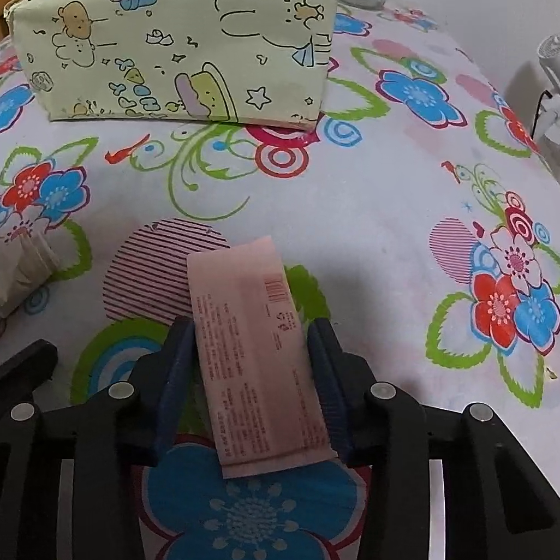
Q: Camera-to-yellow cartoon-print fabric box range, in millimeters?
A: about 145 mm
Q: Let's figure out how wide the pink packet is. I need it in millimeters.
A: about 37 mm
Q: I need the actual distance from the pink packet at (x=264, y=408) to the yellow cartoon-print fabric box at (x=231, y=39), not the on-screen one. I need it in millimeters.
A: about 162 mm
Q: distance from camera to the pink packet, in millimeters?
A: about 101 mm
